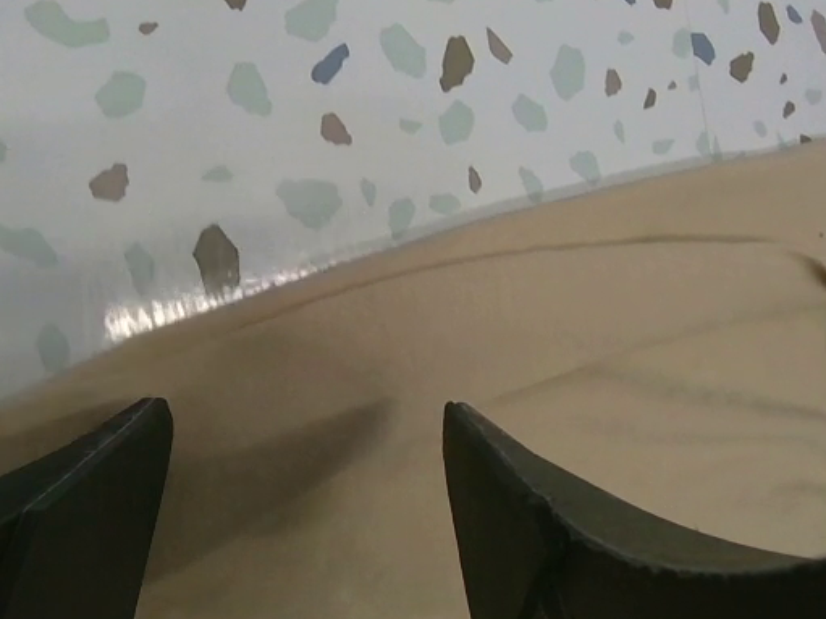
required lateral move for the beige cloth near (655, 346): right
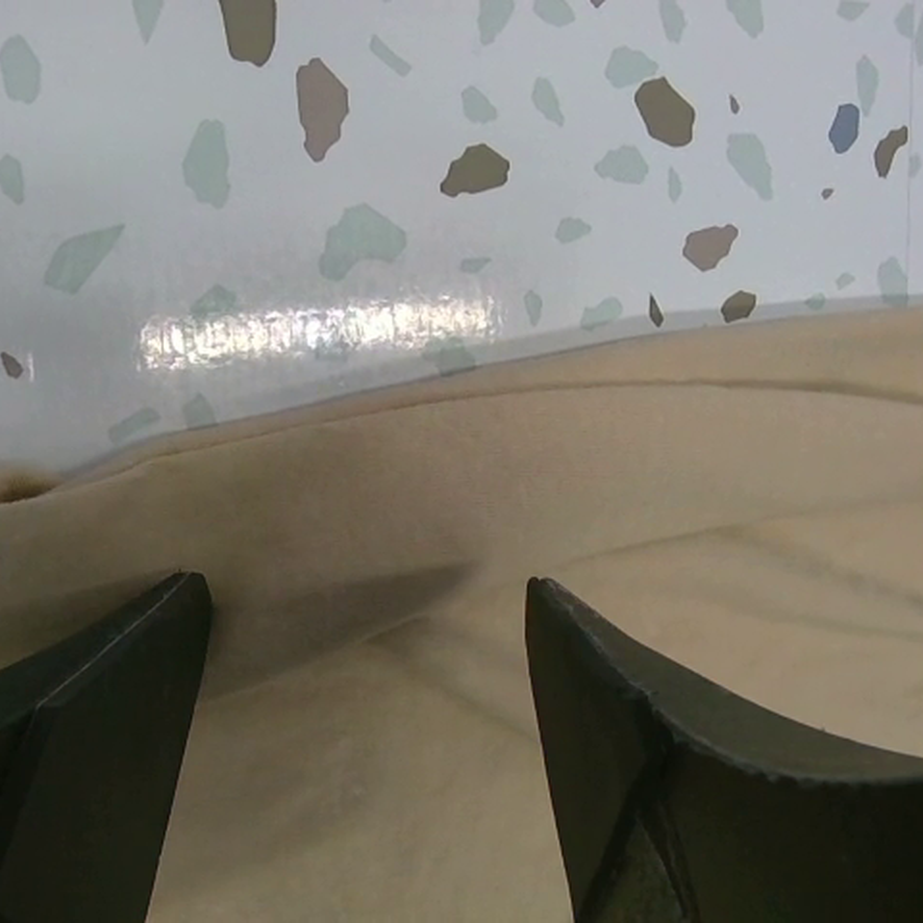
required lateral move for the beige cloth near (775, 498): right
